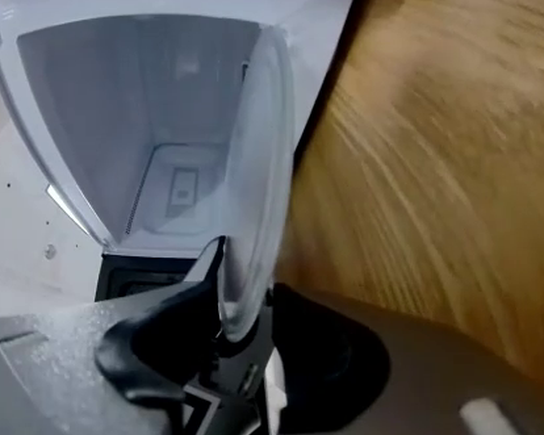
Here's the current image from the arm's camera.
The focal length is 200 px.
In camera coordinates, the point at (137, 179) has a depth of 300 millimeters.
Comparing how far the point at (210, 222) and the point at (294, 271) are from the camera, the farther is the point at (210, 222).
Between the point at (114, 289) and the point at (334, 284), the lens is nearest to the point at (334, 284).
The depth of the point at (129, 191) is 272 millimeters.
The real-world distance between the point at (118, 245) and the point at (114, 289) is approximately 68 millimeters.
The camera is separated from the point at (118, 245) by 248 millimeters.
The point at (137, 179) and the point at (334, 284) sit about 345 millimeters from each other.
